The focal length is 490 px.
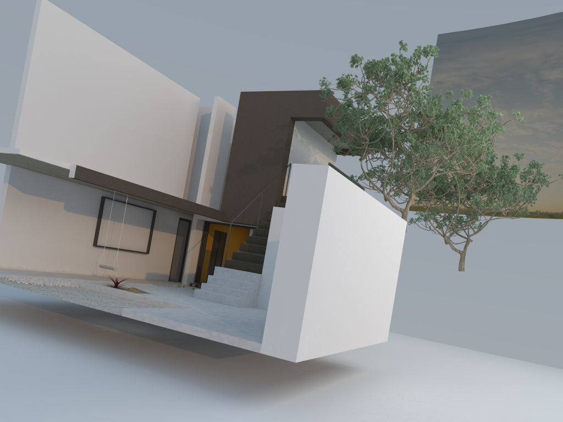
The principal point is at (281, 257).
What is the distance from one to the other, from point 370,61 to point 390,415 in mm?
6289

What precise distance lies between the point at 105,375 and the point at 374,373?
517 cm

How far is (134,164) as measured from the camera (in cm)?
1316

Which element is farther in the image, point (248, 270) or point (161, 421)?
point (248, 270)

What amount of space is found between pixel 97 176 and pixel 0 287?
4.99m

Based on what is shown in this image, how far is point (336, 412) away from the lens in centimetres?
620

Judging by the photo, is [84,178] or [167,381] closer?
[167,381]

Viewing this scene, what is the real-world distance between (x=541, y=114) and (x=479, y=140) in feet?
41.1

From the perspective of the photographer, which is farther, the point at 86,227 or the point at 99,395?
the point at 86,227

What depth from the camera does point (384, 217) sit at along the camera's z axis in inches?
318

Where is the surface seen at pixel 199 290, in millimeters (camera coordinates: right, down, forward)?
(-1762, 731, 10405)

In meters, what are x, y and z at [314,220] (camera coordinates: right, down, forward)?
(0.39, -0.44, 5.76)

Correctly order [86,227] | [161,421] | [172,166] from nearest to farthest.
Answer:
[161,421] → [86,227] → [172,166]

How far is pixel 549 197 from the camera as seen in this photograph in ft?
65.4

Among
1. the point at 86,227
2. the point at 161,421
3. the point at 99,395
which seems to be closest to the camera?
the point at 161,421

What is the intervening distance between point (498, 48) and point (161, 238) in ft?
58.9

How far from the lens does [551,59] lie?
20.6m

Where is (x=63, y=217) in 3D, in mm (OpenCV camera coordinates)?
(-5142, -933, 11450)

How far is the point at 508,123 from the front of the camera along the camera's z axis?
21488 mm

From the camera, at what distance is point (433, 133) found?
11.1 meters

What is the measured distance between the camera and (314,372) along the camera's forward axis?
8.49 metres

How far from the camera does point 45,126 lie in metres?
10.7

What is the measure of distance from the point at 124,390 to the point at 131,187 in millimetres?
6007
